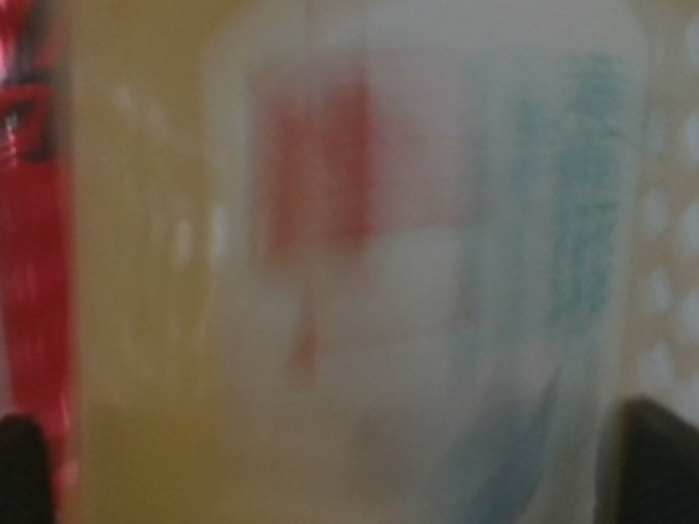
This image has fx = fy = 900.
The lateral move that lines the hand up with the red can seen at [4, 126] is 0.068 meters left.
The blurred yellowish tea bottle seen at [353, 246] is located 0.090 meters from the end effector's fingertips.
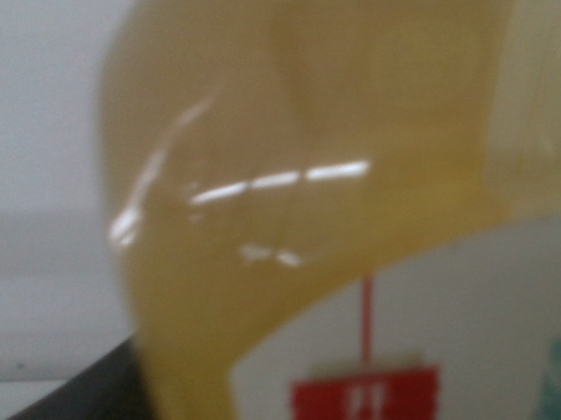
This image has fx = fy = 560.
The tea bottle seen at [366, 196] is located 0.107 meters from the end effector's fingertips.
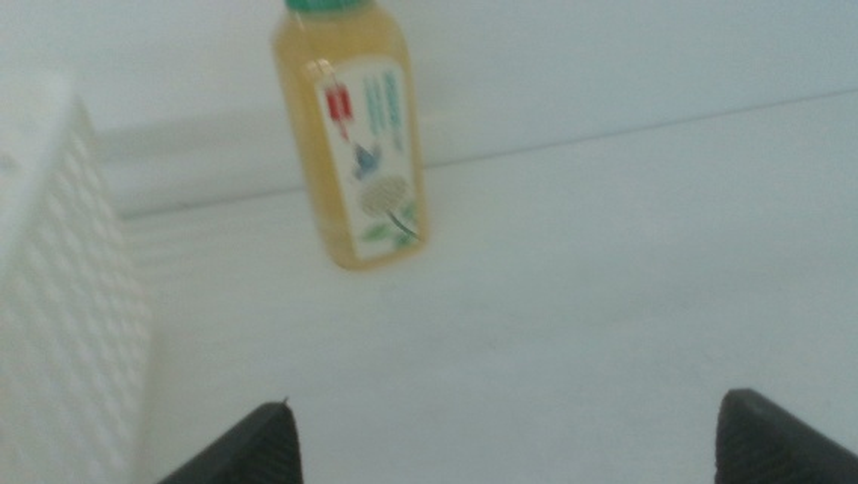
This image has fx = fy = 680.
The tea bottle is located 0.240 meters from the end effector's fingertips.
